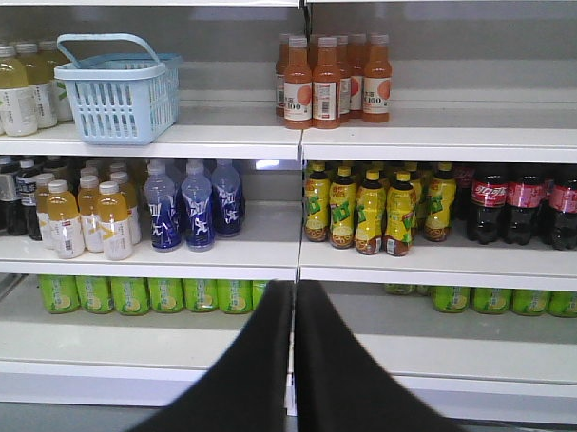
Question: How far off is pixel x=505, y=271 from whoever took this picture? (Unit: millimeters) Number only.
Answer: 1075

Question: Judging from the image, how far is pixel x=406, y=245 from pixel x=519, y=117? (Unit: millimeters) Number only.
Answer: 431

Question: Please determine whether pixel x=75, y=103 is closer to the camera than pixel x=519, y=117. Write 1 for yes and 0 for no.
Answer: 1

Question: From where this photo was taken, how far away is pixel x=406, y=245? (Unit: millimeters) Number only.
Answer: 1118

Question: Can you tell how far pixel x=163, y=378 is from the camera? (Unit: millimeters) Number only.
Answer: 1185

